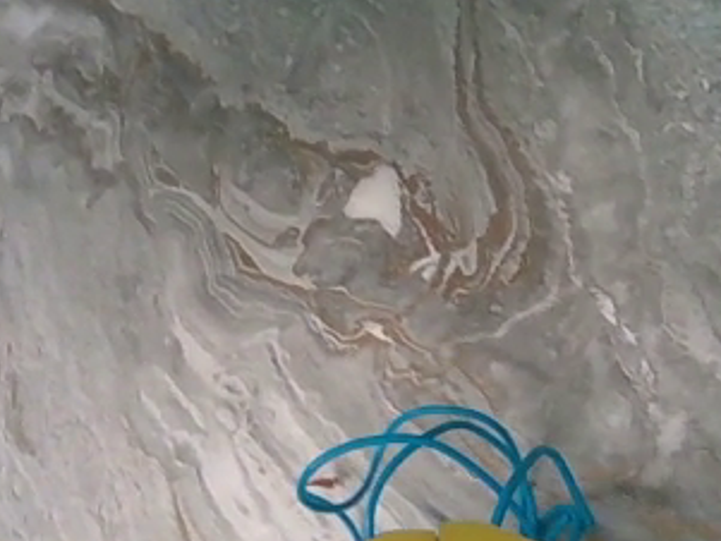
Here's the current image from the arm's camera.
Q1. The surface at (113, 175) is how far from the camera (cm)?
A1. About 34 cm.

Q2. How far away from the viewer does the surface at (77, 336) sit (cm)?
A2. Its depth is about 33 cm.

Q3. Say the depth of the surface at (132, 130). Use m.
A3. About 0.34 m from the camera.

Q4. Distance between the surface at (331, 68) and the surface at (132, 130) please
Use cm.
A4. Somewhere around 9 cm.

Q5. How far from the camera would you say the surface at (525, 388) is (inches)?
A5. It's about 9 in away.

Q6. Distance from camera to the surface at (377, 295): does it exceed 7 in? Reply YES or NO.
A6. YES

